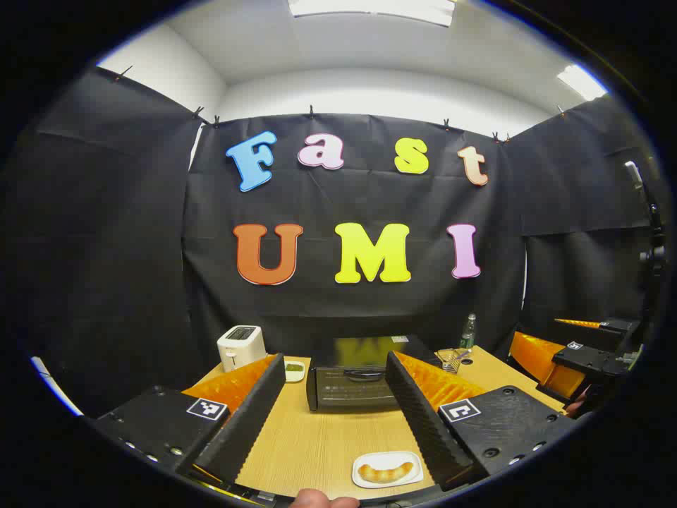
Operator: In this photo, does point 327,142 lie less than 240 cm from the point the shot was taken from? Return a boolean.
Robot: True
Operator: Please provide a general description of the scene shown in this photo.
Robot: A wooden table stands in an area enclosed by black fabric, with large colourful letters reading "Fast UMI" on the back curtain. The table holds a white toaster, a black oven-like appliance, a bottle and white dishes, one of which carries a curved, golden-brown item. Black and orange gripper fingers extend into the view from both sides.
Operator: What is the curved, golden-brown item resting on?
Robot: A white dish
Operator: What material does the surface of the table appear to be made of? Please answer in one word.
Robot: Wood
